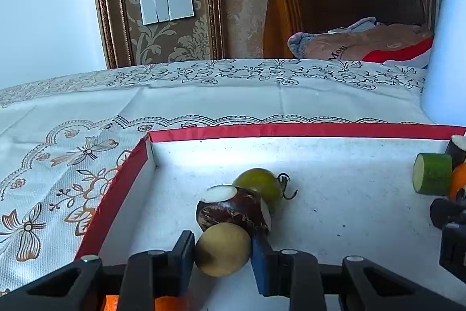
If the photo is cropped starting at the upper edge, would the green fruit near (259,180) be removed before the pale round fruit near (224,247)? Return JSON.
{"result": "yes"}
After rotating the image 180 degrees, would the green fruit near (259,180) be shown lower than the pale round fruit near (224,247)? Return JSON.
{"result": "yes"}
